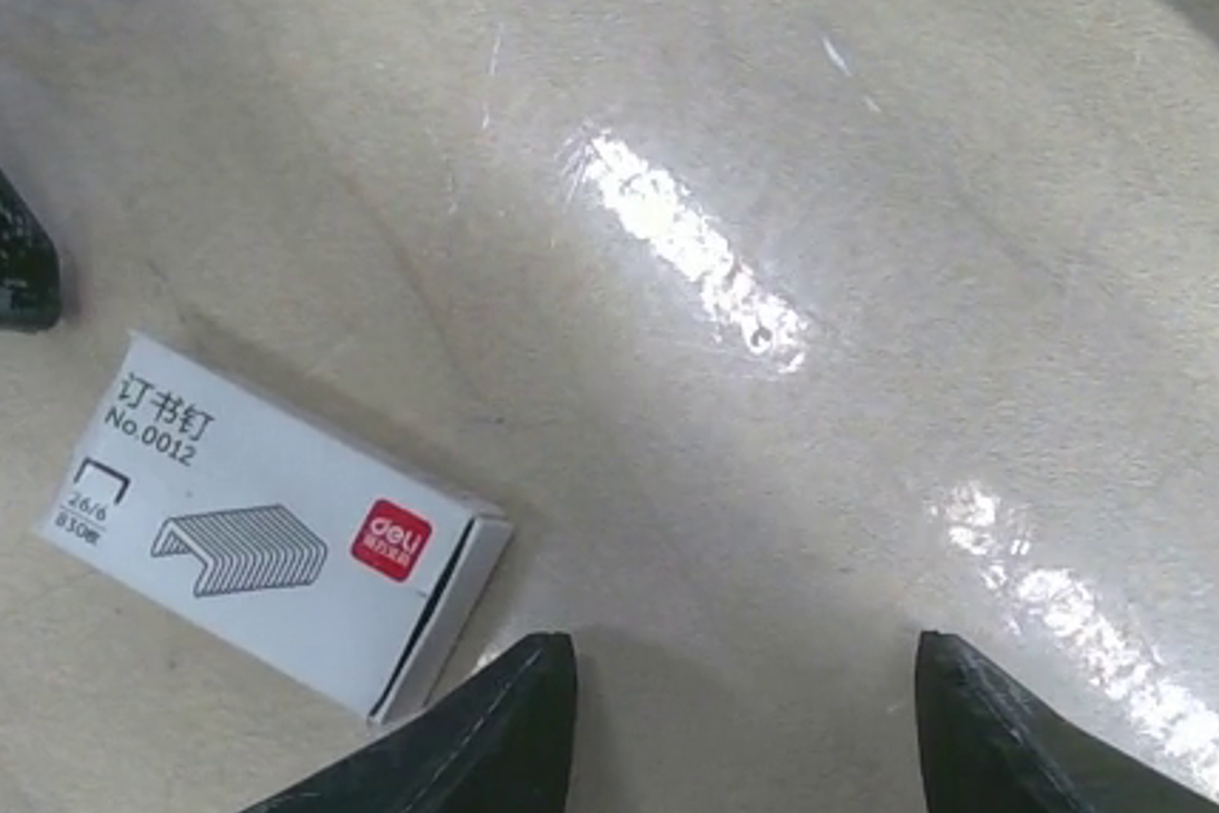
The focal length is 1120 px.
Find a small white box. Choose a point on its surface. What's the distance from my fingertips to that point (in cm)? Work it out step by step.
Where the fingertips would meet: at (742, 661), depth ~ 14.9 cm
Small white box: at (285, 538), depth ~ 14.2 cm
Ahead = object depth - fingertip depth = 14.2 - 14.9 = -0.7 cm
Right of the fingertips ~ -5.8 cm
Down from the fingertips ~ -1.6 cm
Distance = sqrt(ahead**2 + right**2 + down**2) = sqrt((-0.7)**2 + (-5.8)**2 + (-1.6)**2) = 6.1 cm
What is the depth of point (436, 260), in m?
0.161
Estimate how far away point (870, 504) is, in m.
0.155
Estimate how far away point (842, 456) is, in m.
0.155
